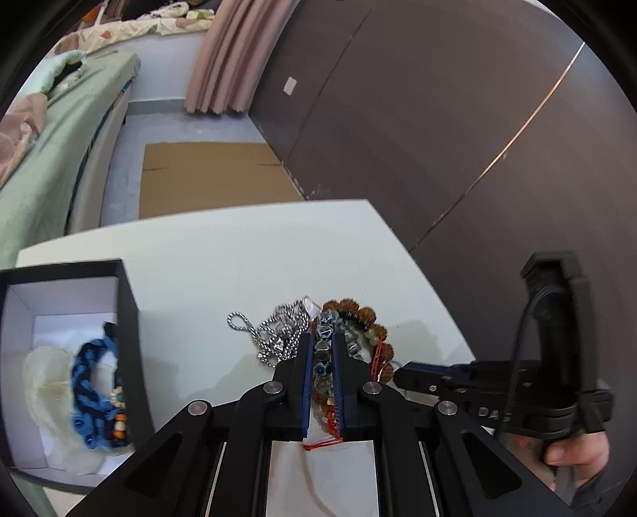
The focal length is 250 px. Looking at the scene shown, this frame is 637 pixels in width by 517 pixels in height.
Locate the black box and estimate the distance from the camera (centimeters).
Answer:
(127, 318), 10.3 centimeters

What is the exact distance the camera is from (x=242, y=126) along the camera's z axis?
125.3 cm

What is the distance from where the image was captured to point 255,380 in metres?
0.154

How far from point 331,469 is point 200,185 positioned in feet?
3.240

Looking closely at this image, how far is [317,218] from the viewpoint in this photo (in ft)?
0.906

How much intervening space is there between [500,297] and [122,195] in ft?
4.090

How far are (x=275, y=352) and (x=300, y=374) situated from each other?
0.090m

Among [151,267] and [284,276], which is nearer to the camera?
[151,267]

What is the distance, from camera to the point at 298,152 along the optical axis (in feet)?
3.346

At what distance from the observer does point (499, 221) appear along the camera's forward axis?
0.467m

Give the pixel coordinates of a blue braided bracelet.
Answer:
(94, 394)

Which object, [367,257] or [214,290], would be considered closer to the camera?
[214,290]

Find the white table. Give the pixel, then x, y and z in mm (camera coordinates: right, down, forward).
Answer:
(238, 258), at (-70, -16, 203)

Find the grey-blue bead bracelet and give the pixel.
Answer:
[323, 349]

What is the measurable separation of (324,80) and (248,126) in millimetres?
682

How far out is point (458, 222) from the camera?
556mm

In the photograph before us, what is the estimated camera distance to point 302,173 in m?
1.031

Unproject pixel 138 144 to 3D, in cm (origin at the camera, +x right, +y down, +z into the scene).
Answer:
(-88.4, -64.1, 81.6)

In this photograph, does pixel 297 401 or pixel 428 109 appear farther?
pixel 428 109

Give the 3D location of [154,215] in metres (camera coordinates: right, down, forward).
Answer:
(-0.566, -0.210, 0.680)

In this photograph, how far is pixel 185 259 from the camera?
179mm
